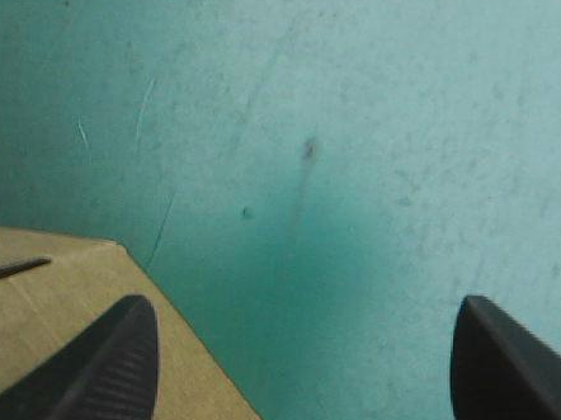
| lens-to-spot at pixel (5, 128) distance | 26.2 centimeters. |
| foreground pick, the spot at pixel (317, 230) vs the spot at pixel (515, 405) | The spot at pixel (515, 405). |
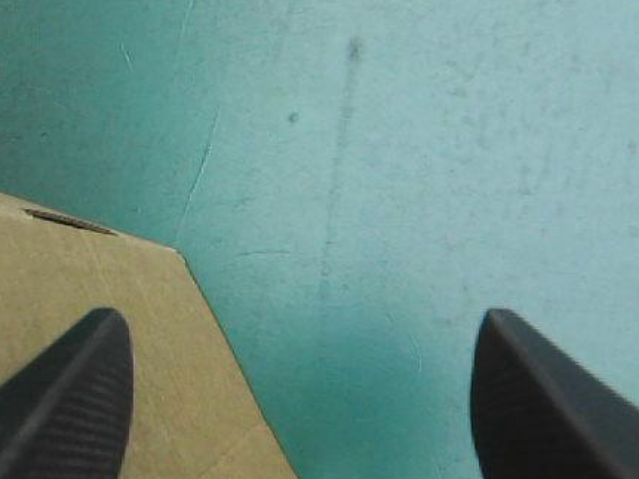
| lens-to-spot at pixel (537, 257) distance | 27.8 centimeters. |
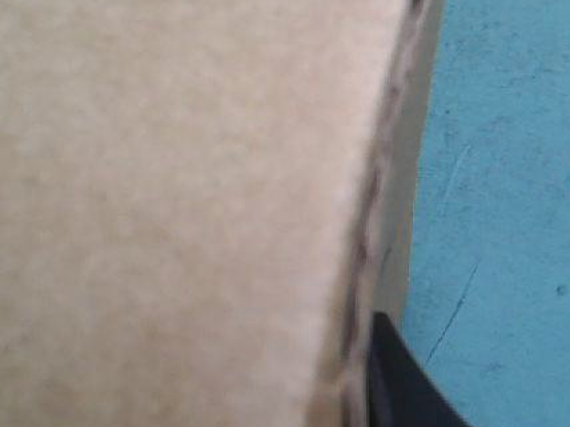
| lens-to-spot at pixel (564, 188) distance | 25.3 centimeters. |
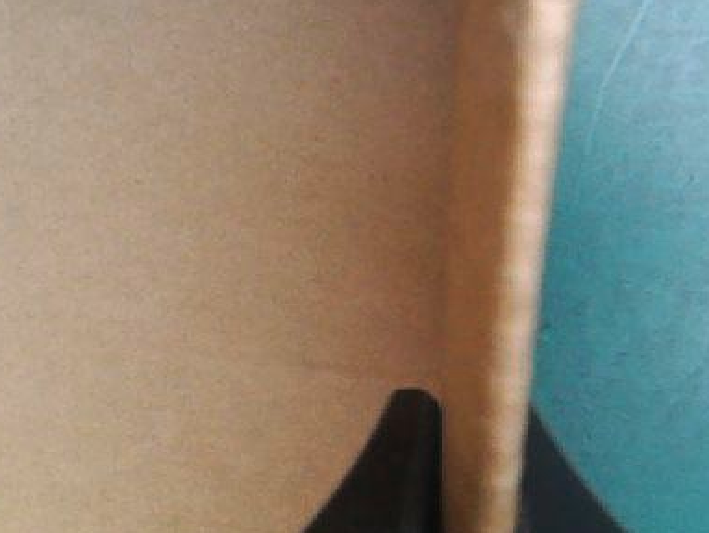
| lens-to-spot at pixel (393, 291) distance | 17.7 centimeters. |
